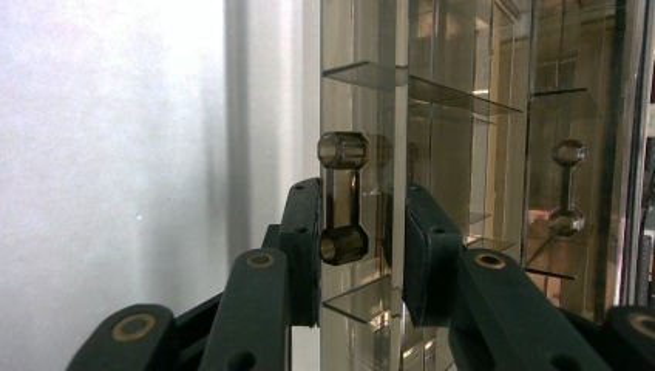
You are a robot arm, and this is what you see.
pixel <215, 33> distance to camera (centimeters): 11.1
pixel <603, 23> depth from viewpoint (centimeters): 11.6
pixel <584, 305> vs pixel <175, 206> depth delta (centimeters): 2.2
line length pixel <603, 23> to pixel <215, 33> (centimeters): 13.3
spatial distance pixel <113, 44> to pixel <133, 71> (centimeters): 0.8
